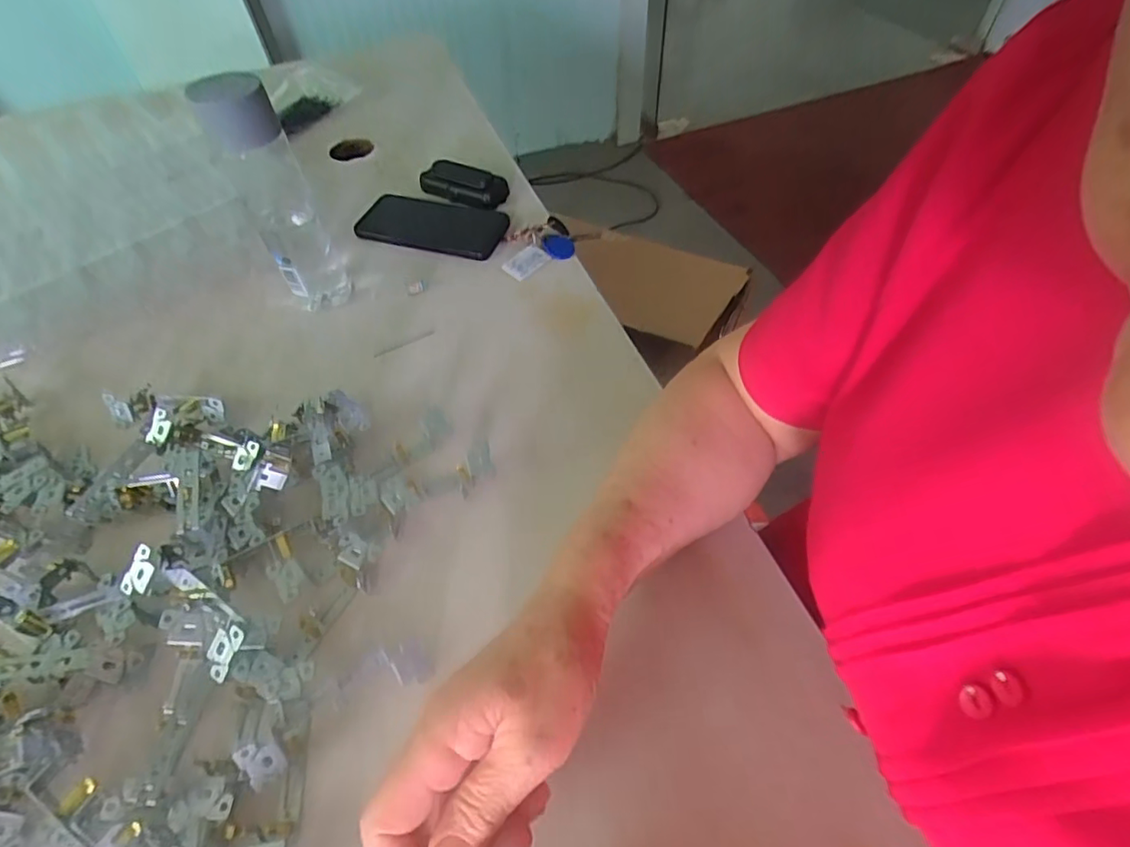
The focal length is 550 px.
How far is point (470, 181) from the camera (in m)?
0.647
